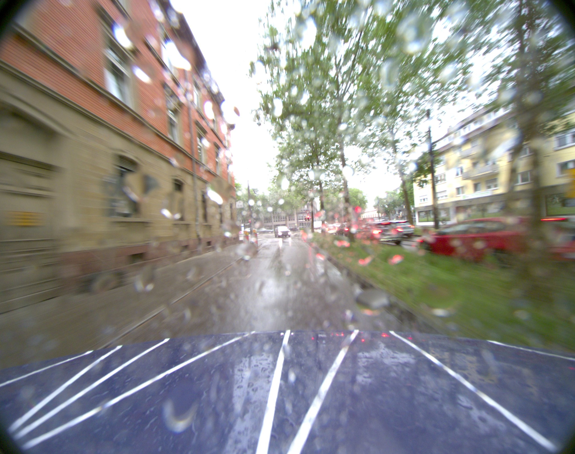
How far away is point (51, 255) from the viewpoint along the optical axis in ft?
14.9

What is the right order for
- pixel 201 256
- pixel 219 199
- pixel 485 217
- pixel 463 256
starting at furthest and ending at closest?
pixel 485 217 → pixel 219 199 → pixel 201 256 → pixel 463 256

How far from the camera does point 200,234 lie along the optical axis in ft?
38.5

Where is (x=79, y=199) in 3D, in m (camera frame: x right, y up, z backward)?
(-5.16, 0.74, -4.98)

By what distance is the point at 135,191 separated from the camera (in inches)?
278

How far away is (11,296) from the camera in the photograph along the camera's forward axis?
12.5 feet

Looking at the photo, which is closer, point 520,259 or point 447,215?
point 520,259

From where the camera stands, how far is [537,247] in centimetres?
256

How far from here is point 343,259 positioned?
7.66 m

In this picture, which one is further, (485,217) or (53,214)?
(485,217)

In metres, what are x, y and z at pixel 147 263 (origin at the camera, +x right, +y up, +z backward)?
(-5.00, -1.19, -7.16)

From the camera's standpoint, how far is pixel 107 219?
5.09 meters

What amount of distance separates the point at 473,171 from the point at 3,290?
3660 cm

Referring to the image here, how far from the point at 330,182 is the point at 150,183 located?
2063 centimetres

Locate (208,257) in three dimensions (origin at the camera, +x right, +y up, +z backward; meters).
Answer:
(-4.48, -1.59, -11.23)

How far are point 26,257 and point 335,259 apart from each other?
8.56m

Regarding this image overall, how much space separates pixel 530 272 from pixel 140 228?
30.8 ft

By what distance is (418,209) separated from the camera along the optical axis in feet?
125

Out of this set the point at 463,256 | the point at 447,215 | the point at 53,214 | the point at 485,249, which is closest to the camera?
the point at 53,214

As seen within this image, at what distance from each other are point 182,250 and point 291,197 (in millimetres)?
66175

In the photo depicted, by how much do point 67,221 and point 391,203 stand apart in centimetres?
8632

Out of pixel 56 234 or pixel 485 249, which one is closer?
pixel 56 234

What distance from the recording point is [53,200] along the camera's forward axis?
4601mm
